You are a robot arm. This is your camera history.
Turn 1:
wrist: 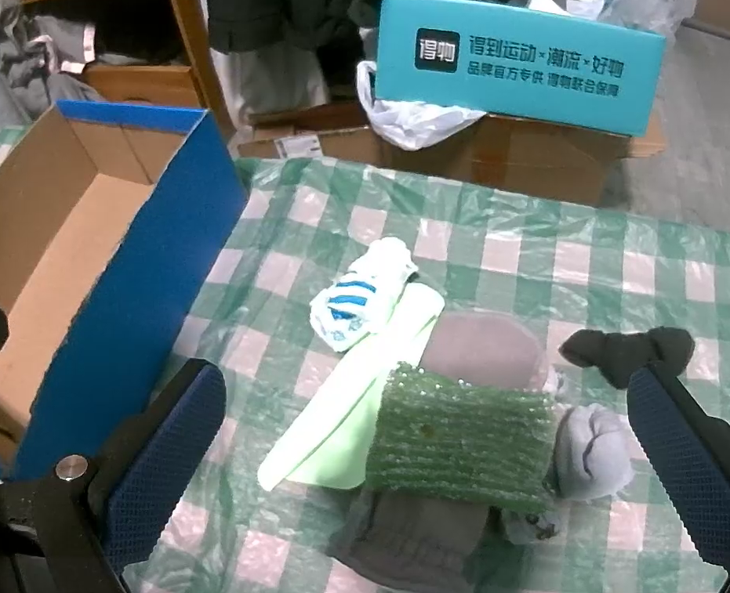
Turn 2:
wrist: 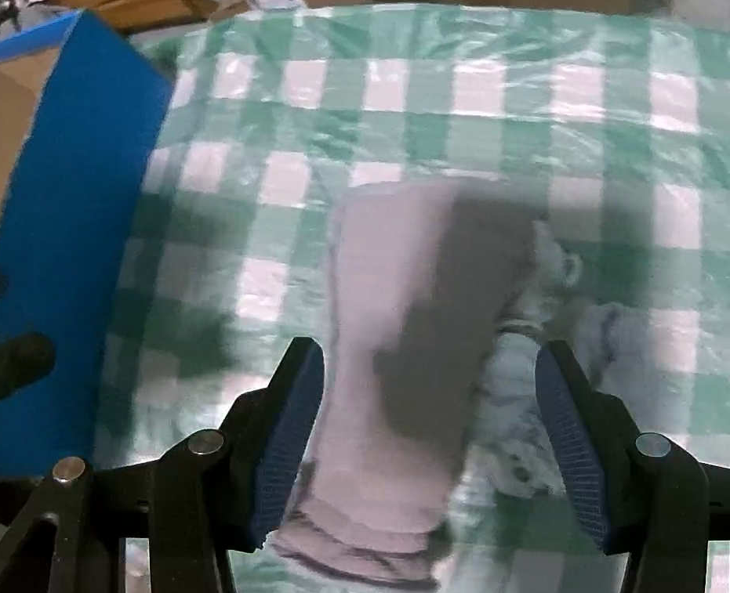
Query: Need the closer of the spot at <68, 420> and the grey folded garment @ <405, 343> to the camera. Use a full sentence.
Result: Depth-wise, of the spot at <68, 420> and the grey folded garment @ <405, 343>, the nearer is the grey folded garment @ <405, 343>.
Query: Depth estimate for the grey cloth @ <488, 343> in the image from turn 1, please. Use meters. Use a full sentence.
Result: Relative to the camera, the grey cloth @ <488, 343> in the image from turn 1 sits at a depth of 0.320 m.
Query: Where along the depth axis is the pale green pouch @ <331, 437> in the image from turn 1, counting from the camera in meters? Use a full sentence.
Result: The depth of the pale green pouch @ <331, 437> in the image from turn 1 is 0.325 m.
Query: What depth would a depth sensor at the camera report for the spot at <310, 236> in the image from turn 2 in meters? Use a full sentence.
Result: The spot at <310, 236> in the image from turn 2 is at a depth of 0.283 m.
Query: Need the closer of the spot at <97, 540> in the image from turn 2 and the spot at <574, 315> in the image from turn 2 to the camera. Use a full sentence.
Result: Between the spot at <97, 540> in the image from turn 2 and the spot at <574, 315> in the image from turn 2, the one more in the foreground is the spot at <97, 540> in the image from turn 2.
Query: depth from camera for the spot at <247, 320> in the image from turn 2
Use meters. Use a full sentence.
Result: From where the picture was taken, the spot at <247, 320> in the image from turn 2 is about 0.283 m away.
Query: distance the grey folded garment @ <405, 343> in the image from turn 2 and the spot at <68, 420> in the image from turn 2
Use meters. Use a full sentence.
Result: Between the grey folded garment @ <405, 343> in the image from turn 2 and the spot at <68, 420> in the image from turn 2, the distance is 0.249 m.
